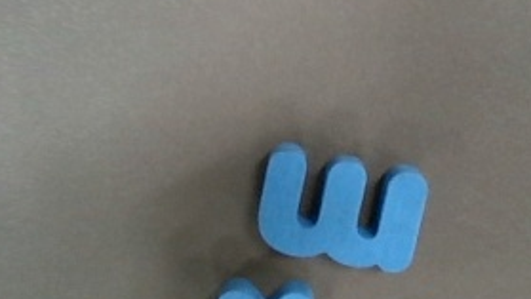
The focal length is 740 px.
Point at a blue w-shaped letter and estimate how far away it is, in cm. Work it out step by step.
Location: (385, 244)
Edge pixels: (332, 258), (351, 158)
Size in the image = √((351 − 332)² + (258 − 158)²) = 102 px
Physical size ≈ 2.3 cm
Depth = focal length × physical size / size in the image = 740 × 2.3 / 102 = 16.7 cm
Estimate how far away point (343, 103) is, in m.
0.168
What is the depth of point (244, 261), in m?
0.174
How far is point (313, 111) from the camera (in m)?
0.168
